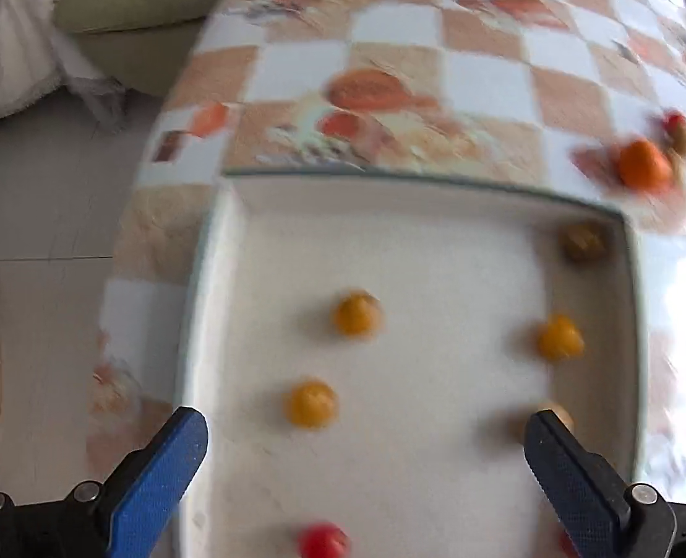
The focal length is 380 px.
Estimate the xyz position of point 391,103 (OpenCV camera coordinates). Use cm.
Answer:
(2.9, -11.0, 22.1)

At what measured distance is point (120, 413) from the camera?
0.593 ft

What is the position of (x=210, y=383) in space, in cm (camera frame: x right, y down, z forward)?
(-6.6, 5.1, 17.6)

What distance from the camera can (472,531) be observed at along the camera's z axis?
148 millimetres

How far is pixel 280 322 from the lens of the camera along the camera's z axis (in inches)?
7.29

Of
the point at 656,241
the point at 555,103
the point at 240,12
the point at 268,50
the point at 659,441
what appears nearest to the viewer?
the point at 659,441

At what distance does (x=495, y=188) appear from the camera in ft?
0.55

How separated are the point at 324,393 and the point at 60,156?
1.32m

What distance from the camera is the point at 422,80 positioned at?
226 mm

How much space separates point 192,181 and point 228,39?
0.451 feet

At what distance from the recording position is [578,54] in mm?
231

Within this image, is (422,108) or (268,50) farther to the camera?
(268,50)

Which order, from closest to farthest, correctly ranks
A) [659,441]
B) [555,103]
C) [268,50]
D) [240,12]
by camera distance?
[659,441] < [555,103] < [268,50] < [240,12]

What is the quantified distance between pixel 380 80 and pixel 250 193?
0.12m

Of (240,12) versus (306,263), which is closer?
(306,263)

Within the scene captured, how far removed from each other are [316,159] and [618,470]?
23.4 centimetres

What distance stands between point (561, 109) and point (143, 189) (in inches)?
11.27

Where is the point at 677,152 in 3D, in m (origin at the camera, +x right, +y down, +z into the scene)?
(0.248, -0.101, 0.193)

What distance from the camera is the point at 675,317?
0.563 feet

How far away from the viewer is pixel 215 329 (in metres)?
0.18

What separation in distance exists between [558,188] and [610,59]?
17.3cm

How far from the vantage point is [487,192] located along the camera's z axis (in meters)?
0.17
